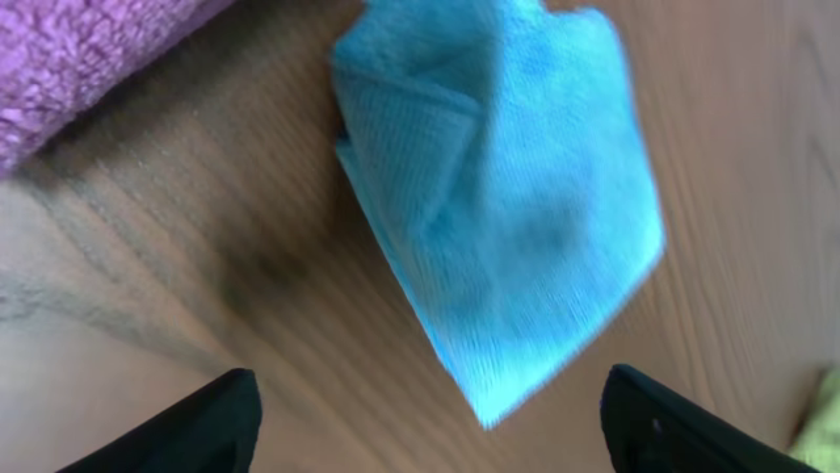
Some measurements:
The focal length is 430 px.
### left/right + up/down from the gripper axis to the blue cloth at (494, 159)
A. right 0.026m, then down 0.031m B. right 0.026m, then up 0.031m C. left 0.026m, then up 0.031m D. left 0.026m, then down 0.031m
B

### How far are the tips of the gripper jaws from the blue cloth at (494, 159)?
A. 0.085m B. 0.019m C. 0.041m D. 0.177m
A

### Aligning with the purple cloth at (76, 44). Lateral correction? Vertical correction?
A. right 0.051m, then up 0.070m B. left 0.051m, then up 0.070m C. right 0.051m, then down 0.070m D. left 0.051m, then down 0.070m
B

